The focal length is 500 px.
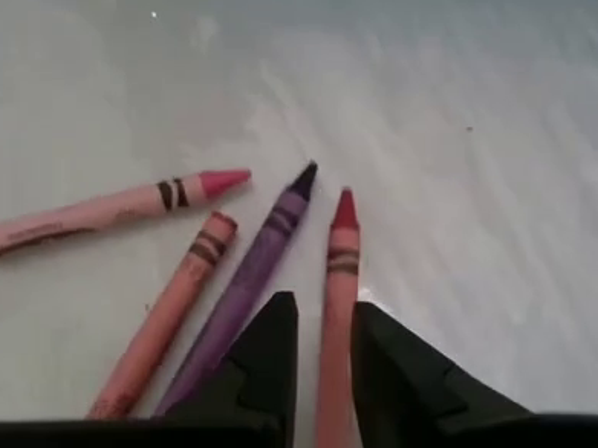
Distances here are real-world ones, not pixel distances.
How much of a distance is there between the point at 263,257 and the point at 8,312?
0.070 m

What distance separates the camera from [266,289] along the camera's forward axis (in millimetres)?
128

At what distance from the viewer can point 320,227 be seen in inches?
5.30

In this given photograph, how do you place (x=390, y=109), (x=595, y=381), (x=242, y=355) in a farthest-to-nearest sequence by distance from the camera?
(x=390, y=109) > (x=595, y=381) > (x=242, y=355)

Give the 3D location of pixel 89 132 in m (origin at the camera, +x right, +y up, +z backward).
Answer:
(-0.063, 0.028, -0.147)

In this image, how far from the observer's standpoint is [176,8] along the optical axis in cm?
16.5

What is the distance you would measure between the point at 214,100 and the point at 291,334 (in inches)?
3.56

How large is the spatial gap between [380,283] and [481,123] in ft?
0.195

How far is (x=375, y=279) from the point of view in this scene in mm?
127

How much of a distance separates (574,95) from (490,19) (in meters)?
0.038

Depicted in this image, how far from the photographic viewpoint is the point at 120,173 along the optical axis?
0.142 m

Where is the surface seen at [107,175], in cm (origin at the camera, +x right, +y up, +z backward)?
(-5.6, 1.4, -14.2)

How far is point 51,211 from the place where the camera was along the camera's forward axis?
0.429 ft

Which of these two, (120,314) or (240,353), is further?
(120,314)

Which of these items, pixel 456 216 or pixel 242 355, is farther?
pixel 456 216

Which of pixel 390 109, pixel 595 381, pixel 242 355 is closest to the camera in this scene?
pixel 242 355

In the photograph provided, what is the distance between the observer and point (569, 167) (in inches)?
5.56

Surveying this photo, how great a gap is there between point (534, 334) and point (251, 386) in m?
0.085

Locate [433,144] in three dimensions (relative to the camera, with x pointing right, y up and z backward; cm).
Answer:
(3.8, 2.3, -14.5)

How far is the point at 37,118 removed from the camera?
14.9 cm

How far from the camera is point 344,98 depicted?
0.152 metres

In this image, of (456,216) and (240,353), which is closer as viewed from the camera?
(240,353)
